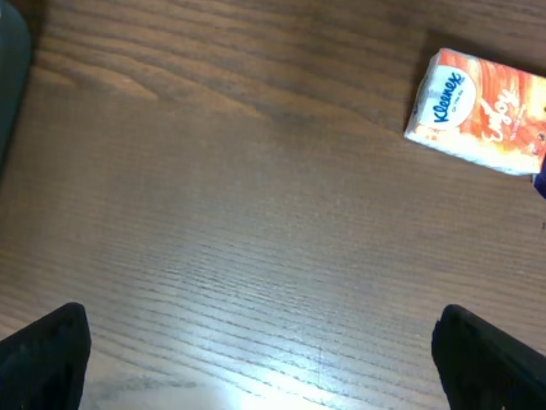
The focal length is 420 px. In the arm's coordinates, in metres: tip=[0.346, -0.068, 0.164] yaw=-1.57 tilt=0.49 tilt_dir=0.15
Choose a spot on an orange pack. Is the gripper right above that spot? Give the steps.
Orange pack: pixel (489, 108)
Where the gripper would land: (278, 240)
Offset right in the picture ~ 0.118 m
Offset up in the picture ~ 0.080 m
Picture right, in the arm's axes = (cos(yaw), sin(yaw)) = (cos(-1.57), sin(-1.57)) = (0.001, -1.000)
Picture up, in the arm's axes = (-sin(yaw), cos(yaw)) = (1.000, 0.001)
Move = offset right * picture right + offset up * picture up = 0.118 * (0.001, -1.000) + 0.080 * (1.000, 0.001) = (0.080, -0.118) m
Goal = tip + move = (0.346, -0.068) + (0.080, -0.118) = (0.426, -0.186) m
Length of the move = sqrt(0.080**2 + (-0.118)**2) = 0.143 m
Lined up (within 0.02 m)? 0.143 >= 0.02, so no
